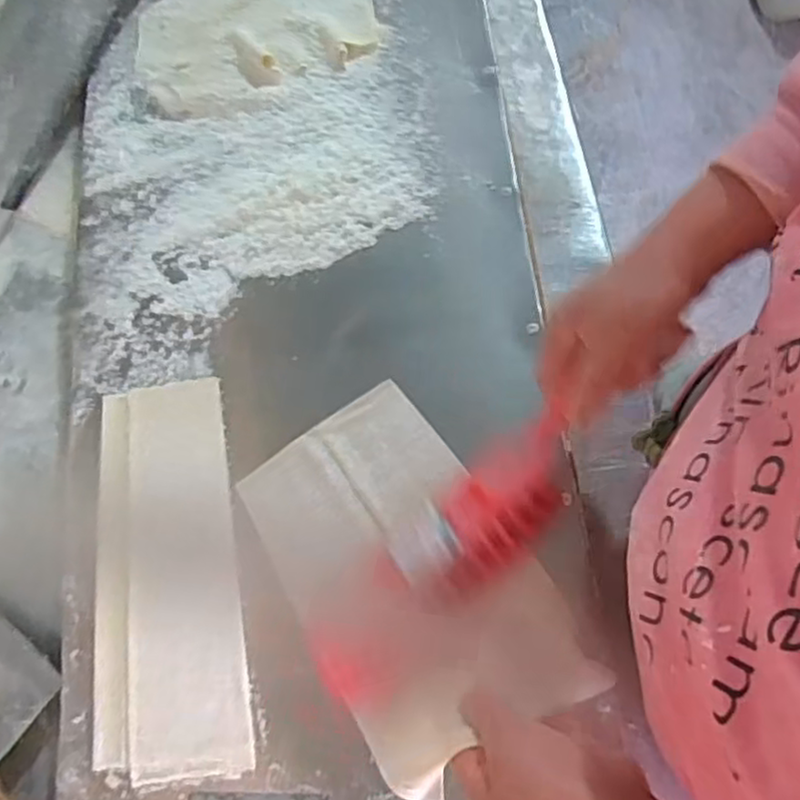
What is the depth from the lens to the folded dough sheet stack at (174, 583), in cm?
46.1
